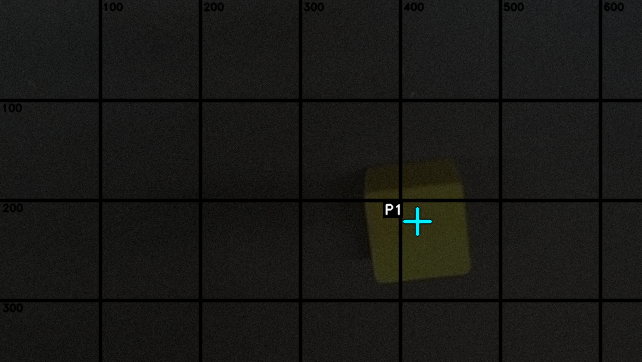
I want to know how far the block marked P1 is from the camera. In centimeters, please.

35.6 cm

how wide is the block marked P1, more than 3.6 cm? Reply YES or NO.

YES

